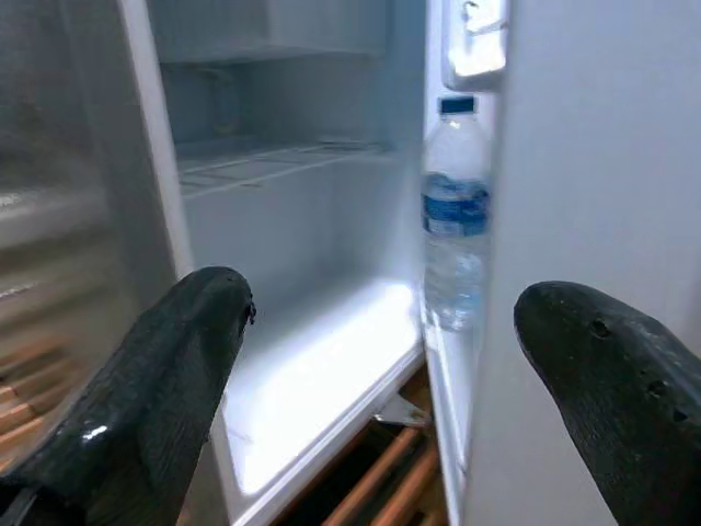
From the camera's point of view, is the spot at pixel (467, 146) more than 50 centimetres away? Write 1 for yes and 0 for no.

0

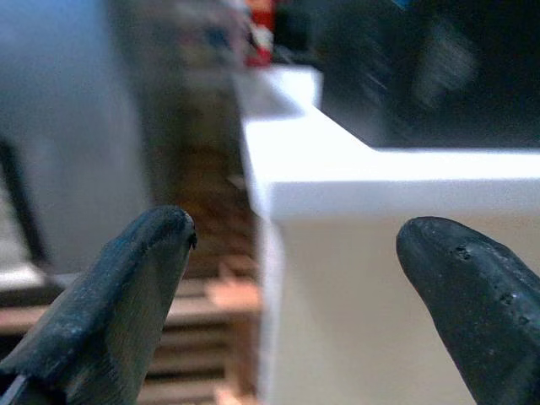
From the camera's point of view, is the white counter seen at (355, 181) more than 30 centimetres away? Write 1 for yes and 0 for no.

0

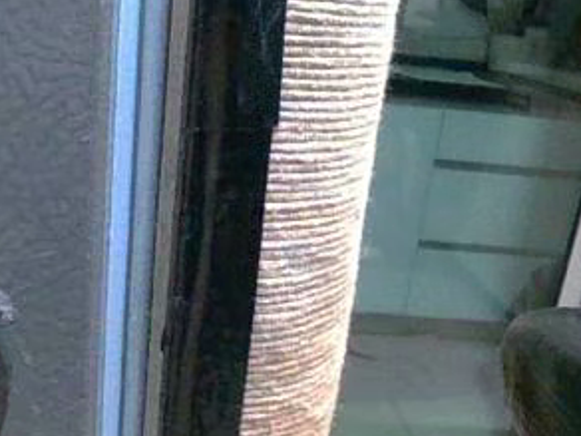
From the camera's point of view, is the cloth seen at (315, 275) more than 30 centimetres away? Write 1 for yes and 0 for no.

0

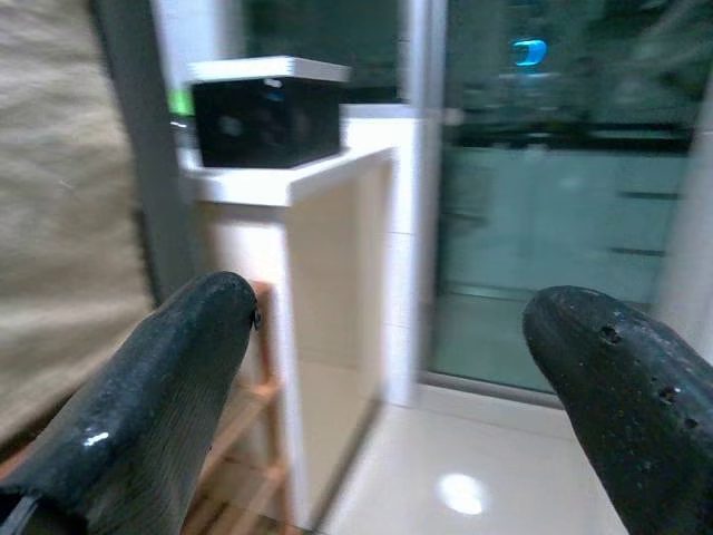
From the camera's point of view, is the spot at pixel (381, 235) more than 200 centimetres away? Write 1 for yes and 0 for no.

0

